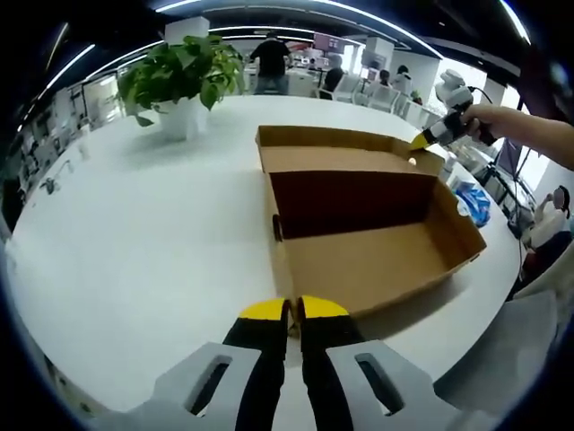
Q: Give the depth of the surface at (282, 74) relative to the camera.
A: 7.1 feet
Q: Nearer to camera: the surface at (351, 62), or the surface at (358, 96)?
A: The surface at (358, 96)
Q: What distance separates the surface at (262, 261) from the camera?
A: 0.7 feet
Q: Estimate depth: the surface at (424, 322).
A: 0.6 feet
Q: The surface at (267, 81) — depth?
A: 7.3 feet
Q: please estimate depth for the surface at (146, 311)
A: 0.5 feet
